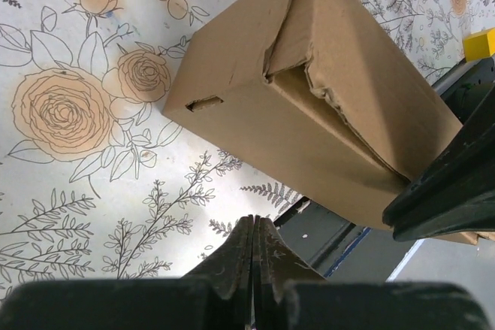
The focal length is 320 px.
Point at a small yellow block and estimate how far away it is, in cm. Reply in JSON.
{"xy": [480, 41], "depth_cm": 35.3}
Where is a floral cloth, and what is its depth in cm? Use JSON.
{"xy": [91, 193], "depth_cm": 15.3}
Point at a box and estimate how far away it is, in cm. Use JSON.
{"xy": [299, 89], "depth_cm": 10.4}
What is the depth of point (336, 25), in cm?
10.5
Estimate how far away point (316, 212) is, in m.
0.24
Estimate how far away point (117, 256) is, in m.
0.16
